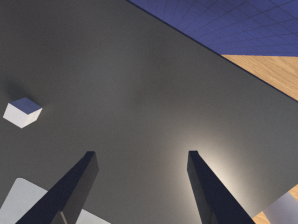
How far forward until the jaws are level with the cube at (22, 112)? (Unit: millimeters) 50 millimeters
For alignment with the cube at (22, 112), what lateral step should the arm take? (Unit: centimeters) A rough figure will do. 13 centimeters left
